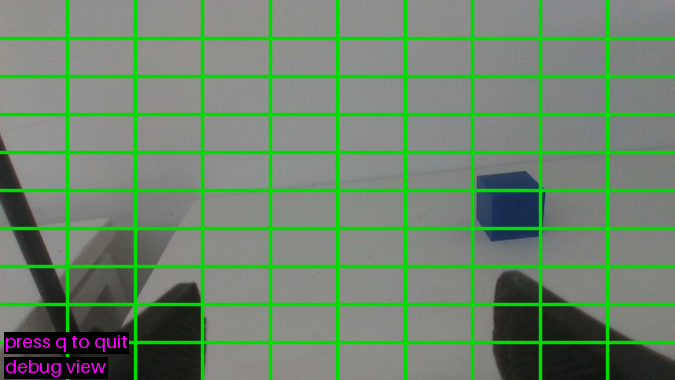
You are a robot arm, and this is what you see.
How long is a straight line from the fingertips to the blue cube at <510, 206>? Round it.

About 38 cm

